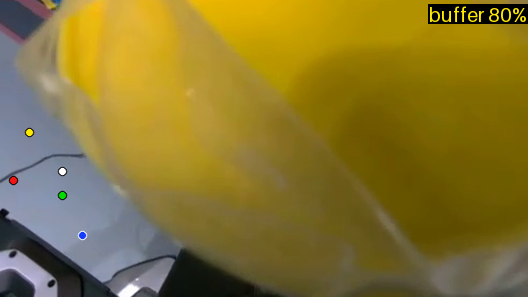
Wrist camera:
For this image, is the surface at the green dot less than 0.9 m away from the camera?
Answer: no
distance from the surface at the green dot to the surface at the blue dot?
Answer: 0.18 m
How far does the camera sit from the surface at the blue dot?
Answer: 1.31 m
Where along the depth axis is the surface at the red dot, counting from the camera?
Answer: 1.43 m
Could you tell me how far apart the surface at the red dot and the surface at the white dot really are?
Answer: 0.19 m
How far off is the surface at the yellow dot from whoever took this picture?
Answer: 1.49 m
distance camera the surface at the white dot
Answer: 1.41 m
